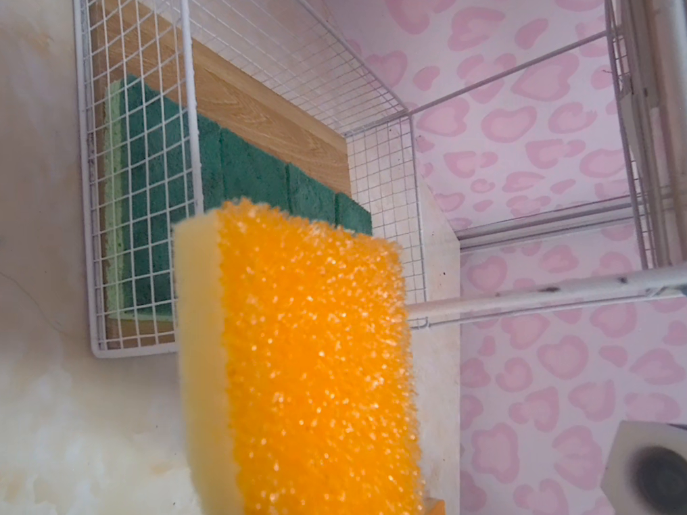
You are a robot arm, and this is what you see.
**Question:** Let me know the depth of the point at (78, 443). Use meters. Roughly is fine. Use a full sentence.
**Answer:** Looking through the camera, the point at (78, 443) is about 0.20 m away.

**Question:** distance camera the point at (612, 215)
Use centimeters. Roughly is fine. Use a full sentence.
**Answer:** The distance between the lens and the point at (612, 215) is 84 cm.

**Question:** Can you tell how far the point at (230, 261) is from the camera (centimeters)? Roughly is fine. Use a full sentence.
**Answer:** The range from the camera to the point at (230, 261) is 9 cm.

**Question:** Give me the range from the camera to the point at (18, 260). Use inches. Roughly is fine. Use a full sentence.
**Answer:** The camera sees the point at (18, 260) at a depth of 8 in.

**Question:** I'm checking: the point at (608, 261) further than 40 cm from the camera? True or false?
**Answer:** true

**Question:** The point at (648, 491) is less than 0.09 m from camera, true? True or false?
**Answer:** false

